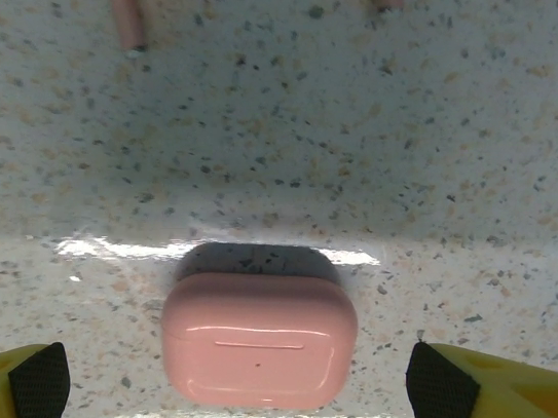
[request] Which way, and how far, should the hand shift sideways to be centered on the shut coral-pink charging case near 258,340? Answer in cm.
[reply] Right 0.7 centimetres.
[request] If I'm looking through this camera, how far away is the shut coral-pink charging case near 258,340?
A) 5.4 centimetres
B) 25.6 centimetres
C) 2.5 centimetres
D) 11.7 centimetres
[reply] D
